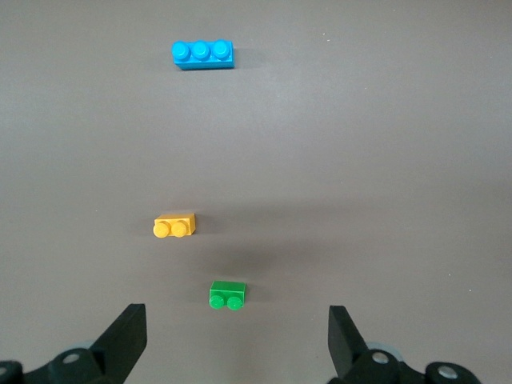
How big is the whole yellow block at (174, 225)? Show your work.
True size ≈ 6.8 cm
Edge pixels: (153, 226), (194, 225)
Apparent size = sqrt((194 - 153)^2 + (226 - 225)^2) = 41 px
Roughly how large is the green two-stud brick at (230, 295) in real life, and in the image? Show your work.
True size ≈ 6.3 cm
Edge pixels: (209, 294), (244, 296)
Apparent size = sqrt((244 - 209)^2 + (296 - 294)^2) = 35 px
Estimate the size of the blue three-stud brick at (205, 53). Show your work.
True size ≈ 9.6 cm
Edge pixels: (173, 55), (234, 53)
Apparent size = sqrt((234 - 173)^2 + (55 - 53)^2) = 61 px
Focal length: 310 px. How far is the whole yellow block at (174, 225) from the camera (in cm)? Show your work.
Distance = focal length * true size / apparent size = 310 * 6.8 / 41 = 51.4 cm
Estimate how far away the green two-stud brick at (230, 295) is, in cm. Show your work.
Distance = focal length * true size / apparent size = 310 * 6.3 / 35 = 55.8 cm
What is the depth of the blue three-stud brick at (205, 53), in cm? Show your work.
Distance = focal length * true size / apparent size = 310 * 9.6 / 61 = 48.8 cm
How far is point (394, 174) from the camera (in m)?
0.554
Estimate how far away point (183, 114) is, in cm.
54.3
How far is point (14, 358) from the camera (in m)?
0.633
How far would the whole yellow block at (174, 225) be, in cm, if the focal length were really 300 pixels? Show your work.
Distance = focal length * true size / apparent size = 300 * 6.8 / 41 = 49.8 cm
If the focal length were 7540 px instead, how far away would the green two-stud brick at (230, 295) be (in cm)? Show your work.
Distance = focal length * true size / apparent size = 7540 * 6.3 / 35 = 1357.2 cm
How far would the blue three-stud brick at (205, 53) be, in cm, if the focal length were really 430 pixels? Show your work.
Distance = focal length * true size / apparent size = 430 * 9.6 / 61 = 67.7 cm
